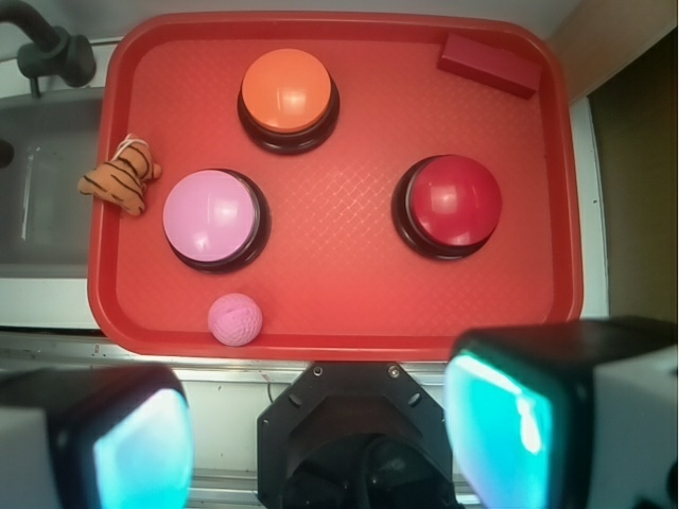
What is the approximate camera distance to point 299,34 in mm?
311

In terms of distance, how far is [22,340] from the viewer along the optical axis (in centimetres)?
29.2

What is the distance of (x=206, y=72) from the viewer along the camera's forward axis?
30.9 cm

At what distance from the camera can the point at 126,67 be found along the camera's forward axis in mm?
303

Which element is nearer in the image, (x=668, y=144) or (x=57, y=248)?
(x=668, y=144)

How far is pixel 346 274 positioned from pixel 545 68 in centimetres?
26.6

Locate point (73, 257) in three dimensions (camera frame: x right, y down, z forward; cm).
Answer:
(-22.0, -0.2, 29.8)

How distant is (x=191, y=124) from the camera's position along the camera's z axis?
30.4 centimetres

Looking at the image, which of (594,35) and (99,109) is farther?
(99,109)

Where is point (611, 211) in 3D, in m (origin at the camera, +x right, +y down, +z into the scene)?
(0.266, -0.044, 0.303)

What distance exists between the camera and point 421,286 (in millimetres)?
294

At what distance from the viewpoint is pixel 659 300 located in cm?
25.6

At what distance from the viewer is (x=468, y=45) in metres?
0.301

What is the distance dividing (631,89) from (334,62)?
0.263 metres

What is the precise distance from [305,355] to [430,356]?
0.331ft

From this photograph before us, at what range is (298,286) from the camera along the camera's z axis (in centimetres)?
29.2

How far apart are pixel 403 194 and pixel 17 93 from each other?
38.7 centimetres

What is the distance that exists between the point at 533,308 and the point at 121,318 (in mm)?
350

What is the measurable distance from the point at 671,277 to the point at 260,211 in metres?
0.327

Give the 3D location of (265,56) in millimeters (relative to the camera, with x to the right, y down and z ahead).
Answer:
(-46, -164, 276)
